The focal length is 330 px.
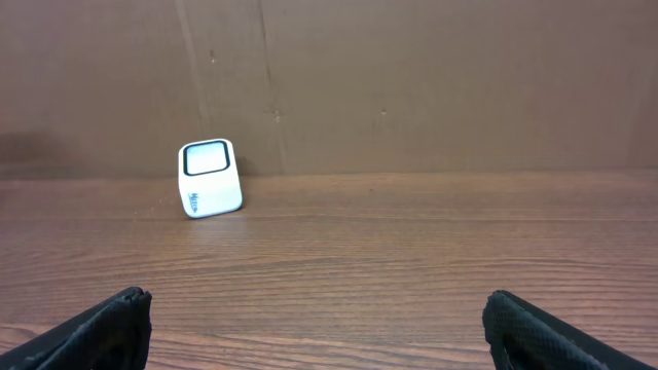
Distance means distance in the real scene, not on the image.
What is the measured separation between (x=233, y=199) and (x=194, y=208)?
0.06 meters

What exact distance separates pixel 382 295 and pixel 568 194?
0.36 metres

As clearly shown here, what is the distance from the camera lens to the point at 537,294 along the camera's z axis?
0.33m

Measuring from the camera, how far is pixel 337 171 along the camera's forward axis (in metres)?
0.65

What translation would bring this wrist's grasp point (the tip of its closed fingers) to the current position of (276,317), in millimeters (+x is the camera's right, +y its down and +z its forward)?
(-50, 98, 238)

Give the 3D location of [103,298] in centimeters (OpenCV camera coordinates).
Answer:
(-25.2, 13.0, 37.4)

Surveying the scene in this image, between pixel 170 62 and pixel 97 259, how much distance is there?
14.05 inches

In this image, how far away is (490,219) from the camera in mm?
461

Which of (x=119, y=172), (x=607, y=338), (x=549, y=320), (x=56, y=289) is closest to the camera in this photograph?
(x=549, y=320)

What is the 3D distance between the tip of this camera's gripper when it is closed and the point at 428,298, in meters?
0.28

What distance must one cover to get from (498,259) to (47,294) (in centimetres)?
52.9

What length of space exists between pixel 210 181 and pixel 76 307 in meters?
0.23

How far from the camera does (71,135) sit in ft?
2.28

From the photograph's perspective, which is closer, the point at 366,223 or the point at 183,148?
the point at 366,223

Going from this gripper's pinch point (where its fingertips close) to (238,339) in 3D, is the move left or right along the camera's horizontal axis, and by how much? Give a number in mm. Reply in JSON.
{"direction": "left", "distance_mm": 82}

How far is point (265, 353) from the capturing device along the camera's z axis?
29.7 cm

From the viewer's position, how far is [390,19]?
521 mm

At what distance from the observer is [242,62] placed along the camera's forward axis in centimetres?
58.0

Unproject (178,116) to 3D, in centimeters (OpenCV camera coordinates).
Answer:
(-28.5, -13.0, 64.1)

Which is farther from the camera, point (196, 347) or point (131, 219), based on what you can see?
point (131, 219)

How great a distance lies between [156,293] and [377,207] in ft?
1.05

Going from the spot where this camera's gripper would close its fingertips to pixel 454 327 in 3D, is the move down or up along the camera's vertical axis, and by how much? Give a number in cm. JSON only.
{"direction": "down", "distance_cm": 9.8}

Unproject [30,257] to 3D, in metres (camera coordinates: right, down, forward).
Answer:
(-0.412, 0.103, 0.459)

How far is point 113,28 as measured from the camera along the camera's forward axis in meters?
0.58

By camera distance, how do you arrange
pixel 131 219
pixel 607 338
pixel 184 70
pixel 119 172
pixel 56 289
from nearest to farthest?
pixel 607 338 → pixel 56 289 → pixel 131 219 → pixel 184 70 → pixel 119 172

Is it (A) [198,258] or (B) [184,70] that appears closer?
(A) [198,258]

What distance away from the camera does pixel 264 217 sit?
51.3cm
